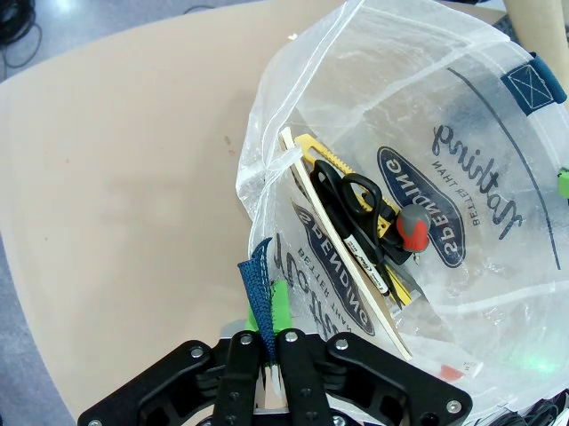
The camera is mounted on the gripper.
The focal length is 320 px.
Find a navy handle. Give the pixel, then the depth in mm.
[258, 292], 121 mm
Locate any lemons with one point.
I don't see the lemons anywhere in the frame.
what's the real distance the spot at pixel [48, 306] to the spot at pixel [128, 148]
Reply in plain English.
A straight line from the spot at pixel [48, 306] to the spot at pixel [128, 148] would be 223 mm long.
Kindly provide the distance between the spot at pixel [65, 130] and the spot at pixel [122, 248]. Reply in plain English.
The real-world distance between the spot at pixel [65, 130] and the spot at pixel [122, 248] is approximately 159 mm.
